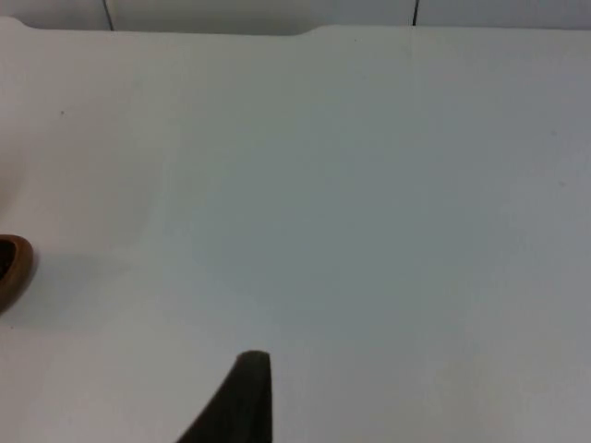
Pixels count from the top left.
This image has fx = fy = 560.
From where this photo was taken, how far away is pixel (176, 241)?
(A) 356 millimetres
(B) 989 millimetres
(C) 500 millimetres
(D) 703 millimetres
(C)
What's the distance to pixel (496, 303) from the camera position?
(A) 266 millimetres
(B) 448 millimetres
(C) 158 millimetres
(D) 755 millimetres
(B)
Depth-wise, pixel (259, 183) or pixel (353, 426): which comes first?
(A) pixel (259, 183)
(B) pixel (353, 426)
(B)
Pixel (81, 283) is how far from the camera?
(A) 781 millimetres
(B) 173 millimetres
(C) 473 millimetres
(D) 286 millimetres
(C)
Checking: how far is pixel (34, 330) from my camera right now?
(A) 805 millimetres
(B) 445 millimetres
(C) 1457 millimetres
(B)
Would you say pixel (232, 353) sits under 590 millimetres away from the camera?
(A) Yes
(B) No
(A)
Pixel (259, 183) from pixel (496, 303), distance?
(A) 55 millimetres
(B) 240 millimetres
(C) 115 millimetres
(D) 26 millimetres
(B)
